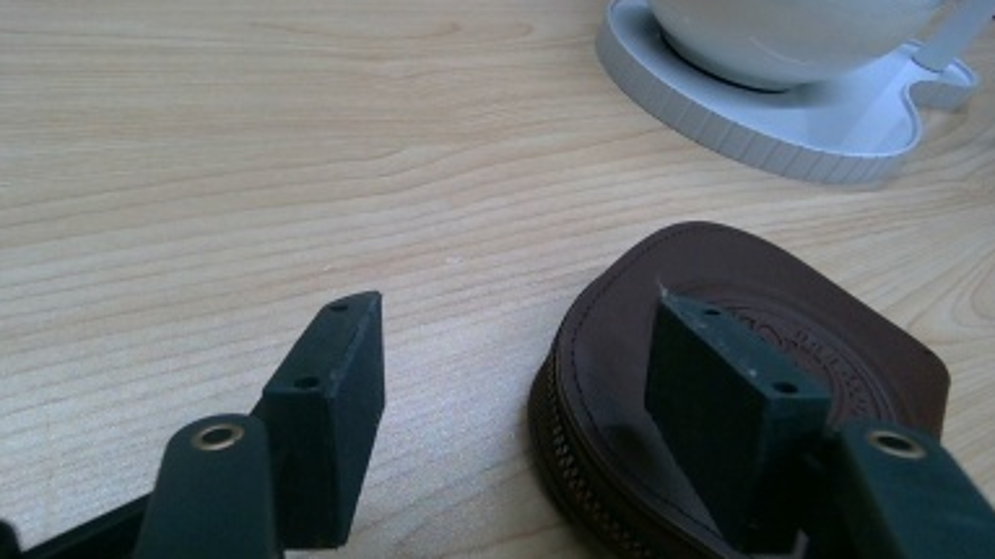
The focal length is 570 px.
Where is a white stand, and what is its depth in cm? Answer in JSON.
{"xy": [832, 131], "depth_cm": 26.1}
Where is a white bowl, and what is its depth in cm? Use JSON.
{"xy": [772, 40], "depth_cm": 23.5}
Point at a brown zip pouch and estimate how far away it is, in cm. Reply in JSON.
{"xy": [617, 482], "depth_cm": 10.7}
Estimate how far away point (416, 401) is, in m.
0.140
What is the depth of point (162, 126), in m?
0.186
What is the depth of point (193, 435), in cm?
6.7
